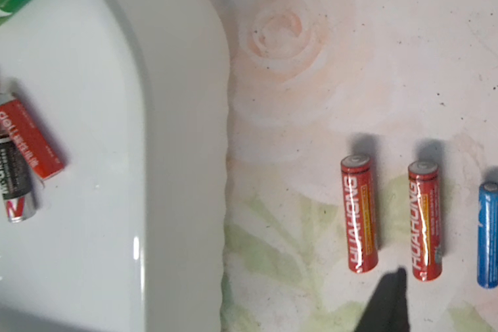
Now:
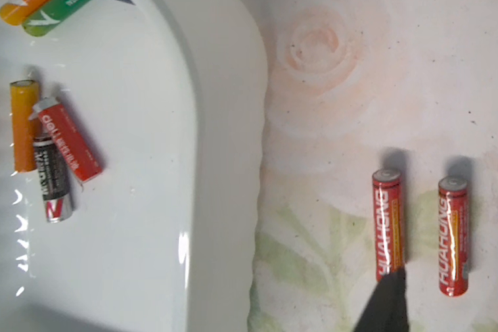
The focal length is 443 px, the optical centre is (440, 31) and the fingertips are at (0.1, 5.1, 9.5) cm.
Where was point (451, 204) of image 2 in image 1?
[421, 187]
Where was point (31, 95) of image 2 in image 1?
out of view
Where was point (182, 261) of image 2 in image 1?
[137, 258]
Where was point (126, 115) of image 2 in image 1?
[86, 110]
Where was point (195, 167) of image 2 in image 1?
[144, 158]
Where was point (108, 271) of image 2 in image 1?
[75, 269]
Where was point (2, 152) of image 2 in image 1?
out of view
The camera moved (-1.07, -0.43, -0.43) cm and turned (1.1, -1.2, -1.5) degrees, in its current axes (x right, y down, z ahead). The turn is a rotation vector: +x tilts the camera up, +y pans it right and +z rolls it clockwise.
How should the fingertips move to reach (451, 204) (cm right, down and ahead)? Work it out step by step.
Same point in image 1: (421, 187)
Lens distortion: small
Without the rotation = (421, 187) rotated by (-1.1, 1.2, 1.5) degrees = (426, 196)
Shift in x = 426 - 451 = -25 px
Pixels from centre = 426 - 440 = -14 px
Depth = (focal length * move right - pixels from centre * move ahead) / shift = (443 * (-1.07) - (-14) * (-0.43)) / (-25) = (-474.01 - 6.02) / (-25) = -480.03 / (-25) = 19.2 cm
Right of the camera ≈ 0.5 cm
Down from the camera ≈ 7.0 cm
From the fingertips = (right, down, depth) - fingertips = (0.5, 7.0, 19.2) - (0.1, 5.1, 9.5) = (0.4, 1.9, 9.7) cm
Is that point where the fingertips would close? no
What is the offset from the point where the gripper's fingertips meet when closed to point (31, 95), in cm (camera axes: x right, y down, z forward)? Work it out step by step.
Same point in image 1: out of view, so can't triangulate
Depth ≈ 22.1 cm
Right of the camera ≈ -20.5 cm
Down from the camera ≈ 3.0 cm
From the fingertips = (right, down, depth) - fingertips = (-20.5, 3.0, 22.1) - (0.1, 5.1, 9.5) = (-20.6, -2.1, 12.6) cm
Is that point where the fingertips would close? no
